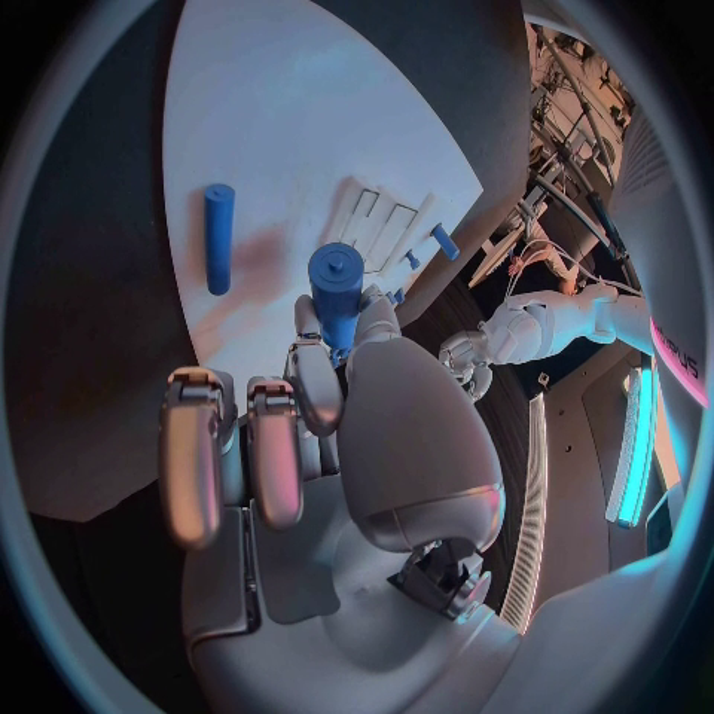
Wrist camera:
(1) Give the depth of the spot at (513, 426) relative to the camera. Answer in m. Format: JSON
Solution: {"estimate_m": 1.61}
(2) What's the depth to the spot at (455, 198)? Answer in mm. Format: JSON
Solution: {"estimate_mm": 220}
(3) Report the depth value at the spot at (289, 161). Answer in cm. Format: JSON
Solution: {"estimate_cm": 8}
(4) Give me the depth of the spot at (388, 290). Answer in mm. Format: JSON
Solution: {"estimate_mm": 314}
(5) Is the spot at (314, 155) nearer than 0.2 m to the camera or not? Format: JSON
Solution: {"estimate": true}
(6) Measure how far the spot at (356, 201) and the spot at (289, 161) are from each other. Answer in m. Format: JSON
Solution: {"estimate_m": 0.05}
